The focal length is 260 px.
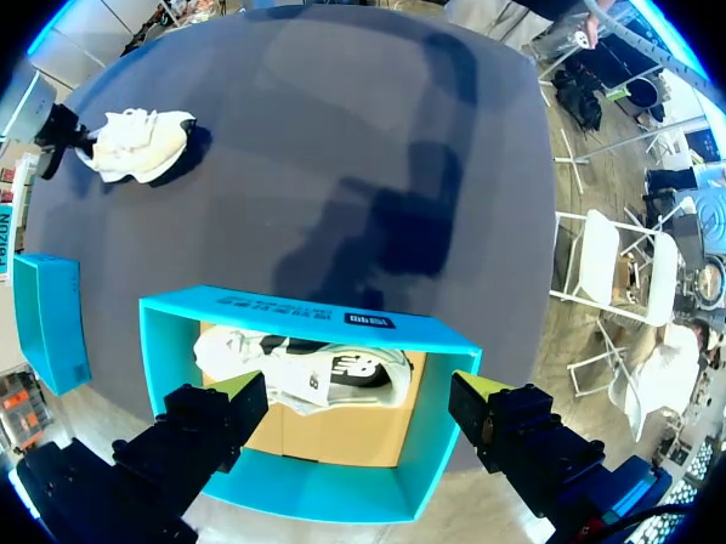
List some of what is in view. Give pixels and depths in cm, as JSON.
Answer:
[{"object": "teal shoebox", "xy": [302, 333], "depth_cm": 22.0}]

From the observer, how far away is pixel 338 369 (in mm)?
314

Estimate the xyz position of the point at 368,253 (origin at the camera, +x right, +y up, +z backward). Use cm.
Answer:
(0.8, 2.6, -36.0)

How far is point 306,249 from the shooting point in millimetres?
353

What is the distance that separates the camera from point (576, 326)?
1253 mm

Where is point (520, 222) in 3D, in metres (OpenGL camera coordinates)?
(0.269, 0.086, -0.376)

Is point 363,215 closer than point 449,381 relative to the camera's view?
No

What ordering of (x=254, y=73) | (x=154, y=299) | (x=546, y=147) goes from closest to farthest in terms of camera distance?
(x=154, y=299) < (x=254, y=73) < (x=546, y=147)

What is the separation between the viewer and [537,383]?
123.9 centimetres

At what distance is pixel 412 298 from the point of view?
0.367 metres

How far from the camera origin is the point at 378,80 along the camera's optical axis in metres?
0.348

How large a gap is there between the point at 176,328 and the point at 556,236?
5.576 ft

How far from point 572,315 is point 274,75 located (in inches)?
73.69

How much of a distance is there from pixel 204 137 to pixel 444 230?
425mm

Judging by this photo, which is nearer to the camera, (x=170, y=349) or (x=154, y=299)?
(x=154, y=299)

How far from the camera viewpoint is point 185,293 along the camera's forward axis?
0.274 meters

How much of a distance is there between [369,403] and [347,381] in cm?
5.2

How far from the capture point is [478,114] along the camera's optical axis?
14.27 inches
